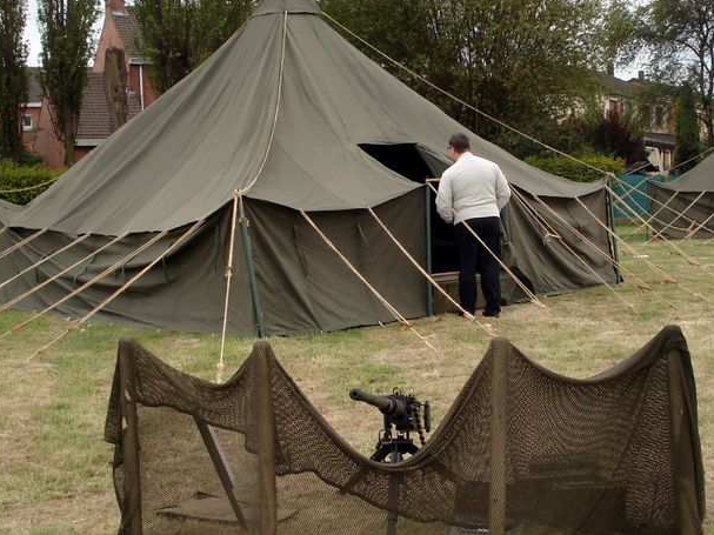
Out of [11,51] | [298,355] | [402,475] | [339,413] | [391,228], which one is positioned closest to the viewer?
[402,475]

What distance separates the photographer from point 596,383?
3956 mm

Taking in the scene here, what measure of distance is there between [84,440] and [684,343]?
12.1 ft

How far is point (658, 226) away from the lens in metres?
20.8

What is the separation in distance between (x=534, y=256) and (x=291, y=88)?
3182mm

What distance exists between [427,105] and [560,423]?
8.78m

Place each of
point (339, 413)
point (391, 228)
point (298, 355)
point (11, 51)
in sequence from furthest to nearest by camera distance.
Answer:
point (11, 51)
point (391, 228)
point (298, 355)
point (339, 413)

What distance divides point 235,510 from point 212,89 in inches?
326

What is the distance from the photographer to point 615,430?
4.00m

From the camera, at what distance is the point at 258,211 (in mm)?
9316

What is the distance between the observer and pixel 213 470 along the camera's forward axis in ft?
13.7

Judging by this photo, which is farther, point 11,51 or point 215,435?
point 11,51

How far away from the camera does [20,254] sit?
12.2 meters

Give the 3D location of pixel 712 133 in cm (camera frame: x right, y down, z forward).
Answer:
(1325, -501, 3943)

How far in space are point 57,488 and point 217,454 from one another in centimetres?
163

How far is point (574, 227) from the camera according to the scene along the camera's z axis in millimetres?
12410

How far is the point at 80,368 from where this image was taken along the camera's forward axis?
27.3 feet

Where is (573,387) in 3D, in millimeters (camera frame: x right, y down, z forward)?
(808, 448, 3953)

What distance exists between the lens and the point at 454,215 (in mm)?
10232

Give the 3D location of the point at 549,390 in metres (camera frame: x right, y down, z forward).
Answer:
(0.72, 0.46, 3.93)

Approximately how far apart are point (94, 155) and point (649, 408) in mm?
9465

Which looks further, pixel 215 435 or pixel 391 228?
pixel 391 228
